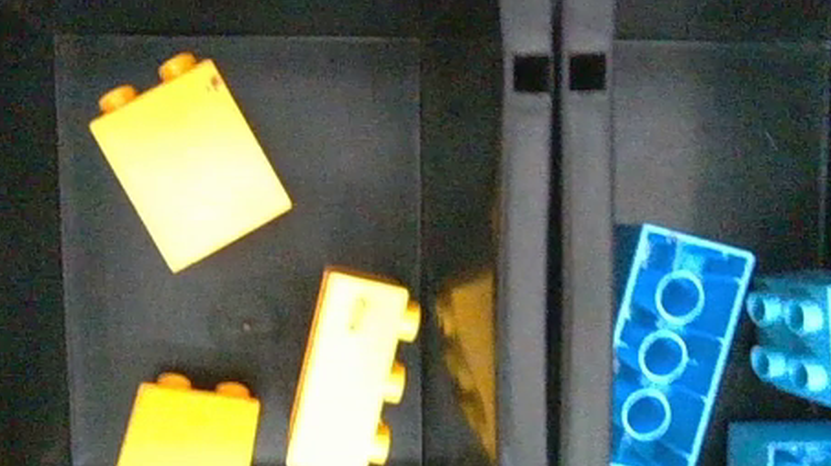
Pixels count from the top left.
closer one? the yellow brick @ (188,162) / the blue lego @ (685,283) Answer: yellow brick
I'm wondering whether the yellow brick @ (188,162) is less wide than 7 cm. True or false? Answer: True.
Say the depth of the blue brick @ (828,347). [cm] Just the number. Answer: 18.4
